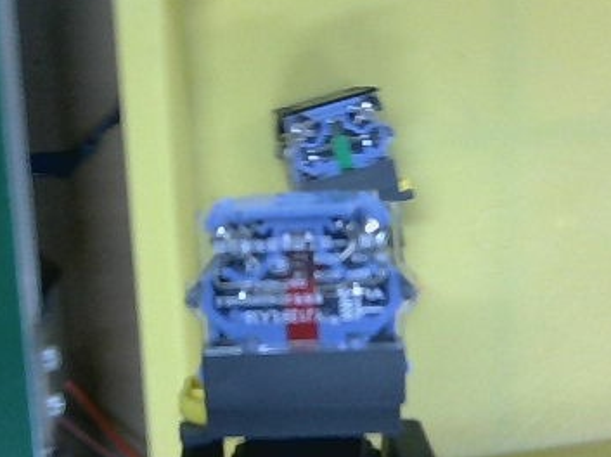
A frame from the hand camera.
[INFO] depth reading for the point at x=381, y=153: 27.5 cm.
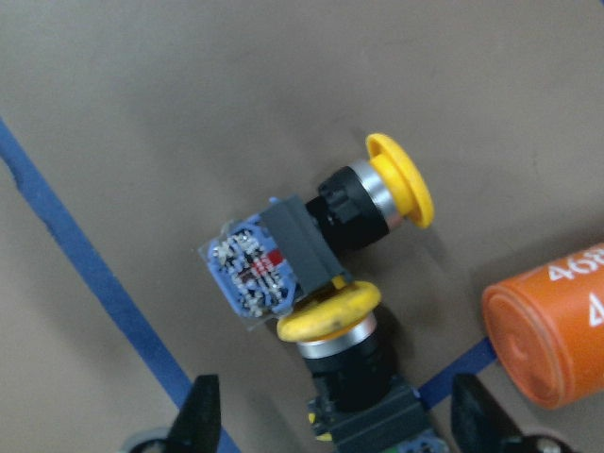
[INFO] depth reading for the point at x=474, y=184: 18.0 cm.
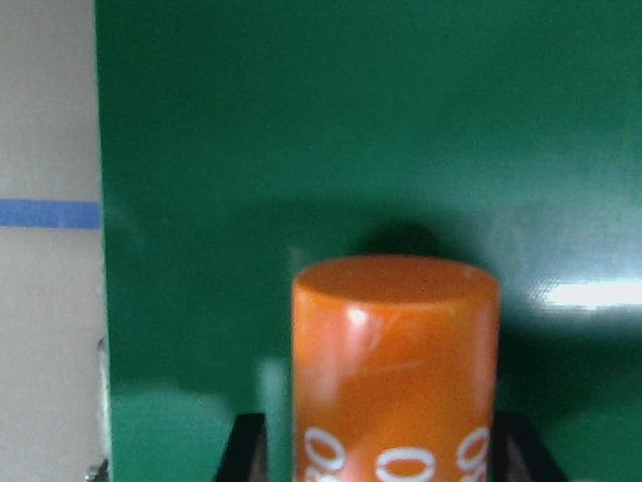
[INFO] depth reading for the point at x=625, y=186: 15.3 cm.
